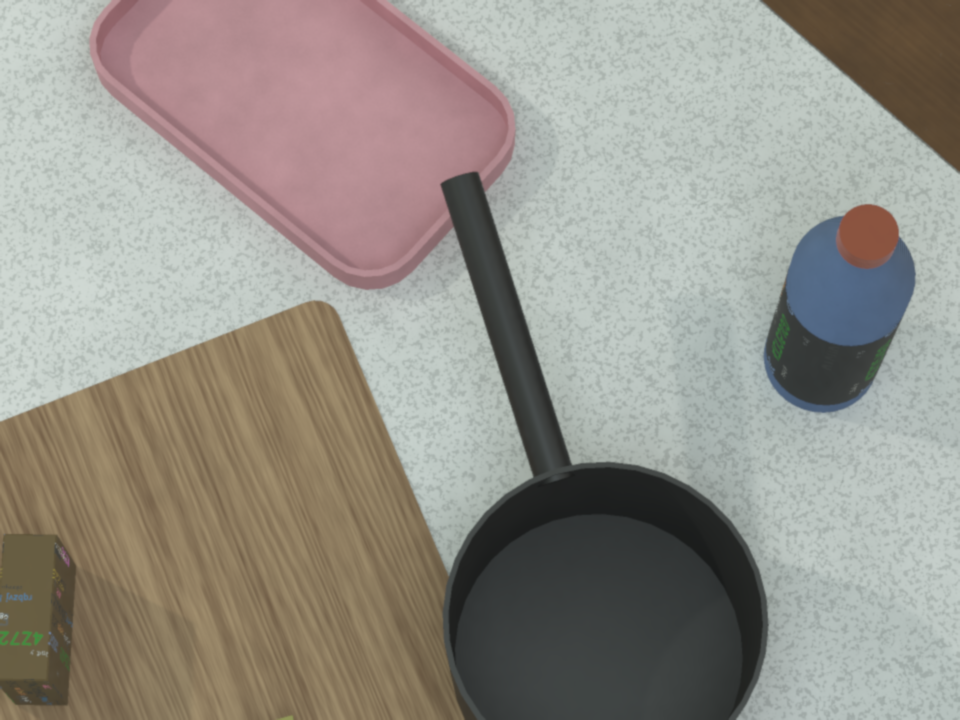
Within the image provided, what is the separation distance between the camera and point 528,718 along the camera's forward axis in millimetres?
1503

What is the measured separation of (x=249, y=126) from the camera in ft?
5.29

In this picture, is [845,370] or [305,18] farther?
[305,18]

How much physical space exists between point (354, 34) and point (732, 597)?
40.6cm

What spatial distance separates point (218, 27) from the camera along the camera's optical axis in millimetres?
1631

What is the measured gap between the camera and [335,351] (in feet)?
5.16

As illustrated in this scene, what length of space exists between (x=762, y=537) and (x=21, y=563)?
0.41 meters

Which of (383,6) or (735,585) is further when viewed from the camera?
(383,6)

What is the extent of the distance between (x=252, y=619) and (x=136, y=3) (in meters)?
0.38

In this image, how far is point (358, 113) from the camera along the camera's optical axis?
1614mm

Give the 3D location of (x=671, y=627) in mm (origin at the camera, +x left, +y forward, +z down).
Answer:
(-106, 1518, 148)

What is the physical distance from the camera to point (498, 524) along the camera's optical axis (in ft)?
4.84

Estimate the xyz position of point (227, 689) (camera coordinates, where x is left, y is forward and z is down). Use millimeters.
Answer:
(139, 1512, 182)

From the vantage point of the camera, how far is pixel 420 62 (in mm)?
1623

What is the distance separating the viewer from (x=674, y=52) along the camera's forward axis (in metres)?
1.63

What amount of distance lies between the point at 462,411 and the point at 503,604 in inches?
4.56

